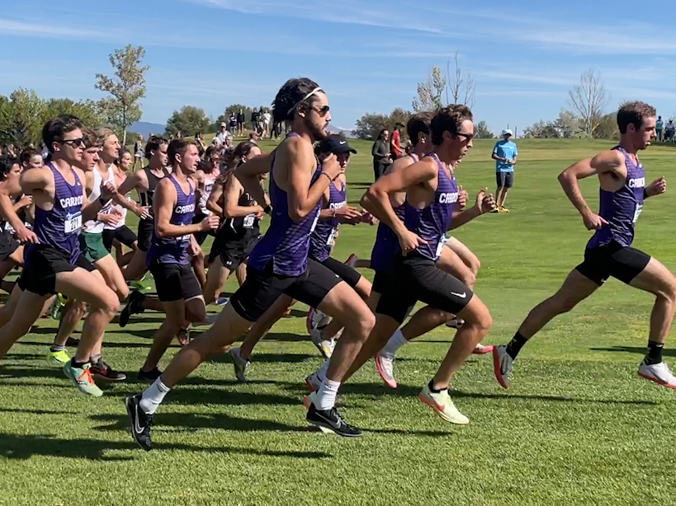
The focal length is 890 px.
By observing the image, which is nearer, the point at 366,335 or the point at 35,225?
the point at 366,335

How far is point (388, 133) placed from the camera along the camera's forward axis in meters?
20.7

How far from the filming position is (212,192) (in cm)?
925

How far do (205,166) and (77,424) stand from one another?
18.7 feet

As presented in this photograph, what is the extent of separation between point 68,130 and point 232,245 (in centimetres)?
330

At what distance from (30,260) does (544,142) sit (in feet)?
190

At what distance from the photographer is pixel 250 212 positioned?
803cm

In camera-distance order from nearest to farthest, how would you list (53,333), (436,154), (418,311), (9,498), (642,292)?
(9,498) → (436,154) → (418,311) → (53,333) → (642,292)

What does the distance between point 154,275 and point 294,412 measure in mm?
2112

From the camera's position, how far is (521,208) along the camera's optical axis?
24.1 m

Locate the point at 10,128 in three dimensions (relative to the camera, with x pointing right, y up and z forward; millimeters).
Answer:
(-28394, 10765, 77129)

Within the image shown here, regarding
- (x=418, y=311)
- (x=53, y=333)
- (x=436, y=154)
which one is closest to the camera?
(x=436, y=154)

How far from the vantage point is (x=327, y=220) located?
291 inches

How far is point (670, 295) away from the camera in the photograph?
20.8ft

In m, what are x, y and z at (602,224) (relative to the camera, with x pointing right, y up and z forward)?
(1.90, 0.20, 6.38)

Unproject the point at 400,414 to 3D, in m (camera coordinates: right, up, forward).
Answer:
(0.42, -1.08, 5.95)

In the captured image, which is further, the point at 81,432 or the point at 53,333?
the point at 53,333

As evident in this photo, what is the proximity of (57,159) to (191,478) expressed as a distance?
279 cm

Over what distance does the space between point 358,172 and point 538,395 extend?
3238cm

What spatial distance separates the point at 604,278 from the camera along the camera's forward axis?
6.53 metres

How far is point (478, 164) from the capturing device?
4286 centimetres

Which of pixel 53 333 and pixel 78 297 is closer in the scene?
pixel 78 297

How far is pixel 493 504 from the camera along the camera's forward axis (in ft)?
14.0
